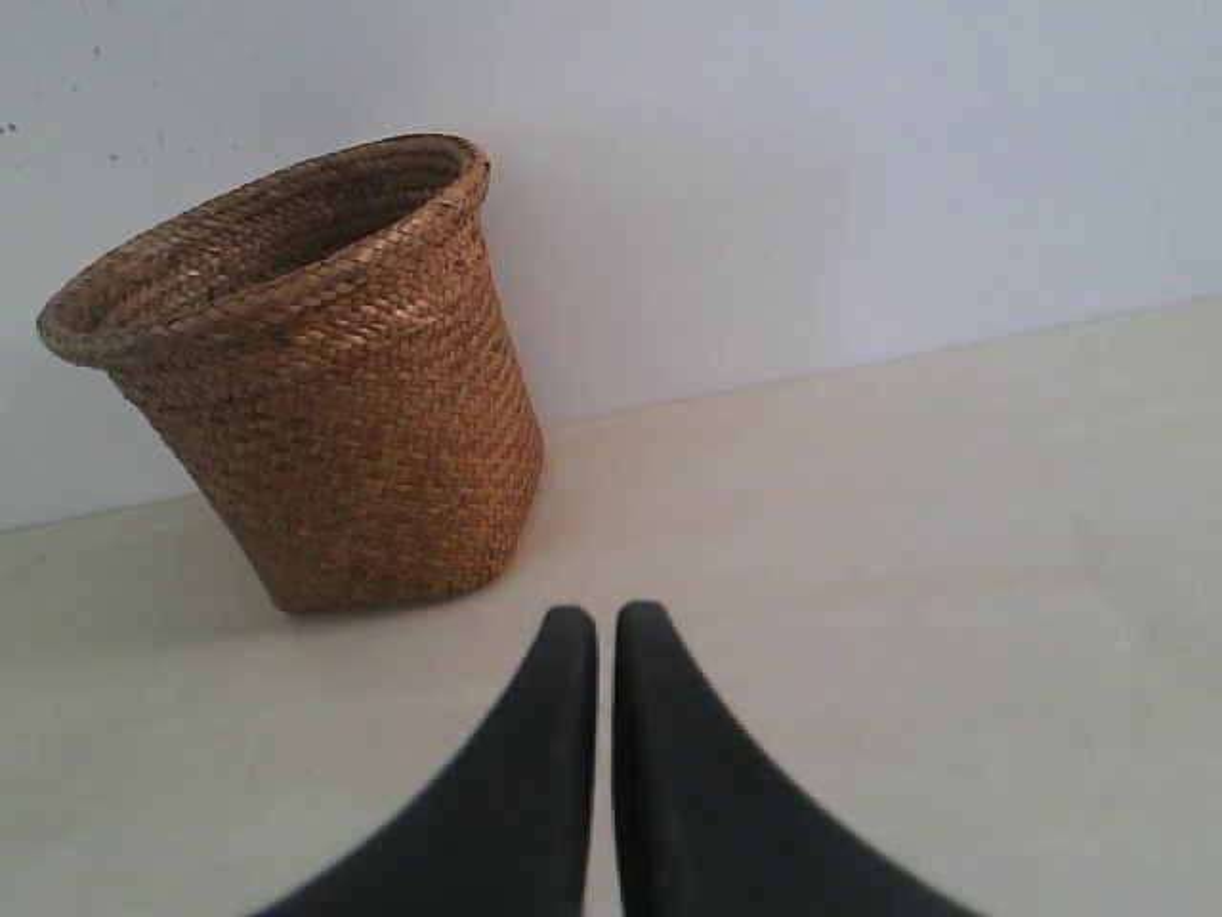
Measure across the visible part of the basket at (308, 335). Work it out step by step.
Actual size ≈ 31.4 cm
Opposite edges: (251, 185), (333, 606)
Apparent size = √((333 - 251)² + (606 - 185)²) = 429 px
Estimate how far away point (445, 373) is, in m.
0.544
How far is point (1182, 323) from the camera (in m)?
0.649
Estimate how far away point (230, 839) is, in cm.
48.2
